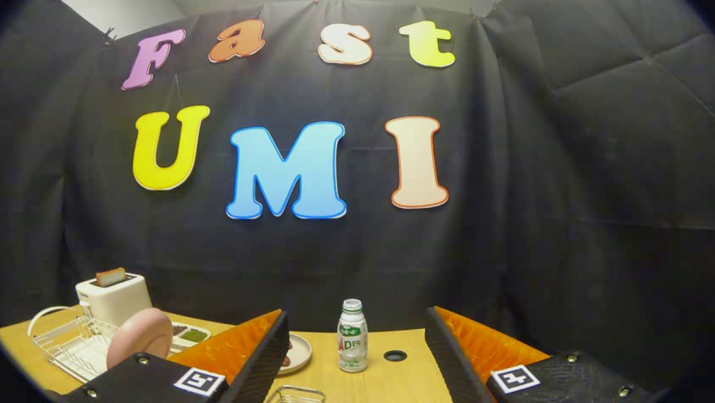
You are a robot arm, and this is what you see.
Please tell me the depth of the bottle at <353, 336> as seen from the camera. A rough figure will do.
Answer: about 48 cm
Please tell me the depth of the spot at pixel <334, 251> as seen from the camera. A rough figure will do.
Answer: about 74 cm
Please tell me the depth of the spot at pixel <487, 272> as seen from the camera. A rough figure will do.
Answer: about 76 cm
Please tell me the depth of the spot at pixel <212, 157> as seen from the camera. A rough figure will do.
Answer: about 75 cm
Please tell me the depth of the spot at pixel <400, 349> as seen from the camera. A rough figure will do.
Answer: about 60 cm
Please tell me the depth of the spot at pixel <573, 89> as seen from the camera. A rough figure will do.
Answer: about 49 cm
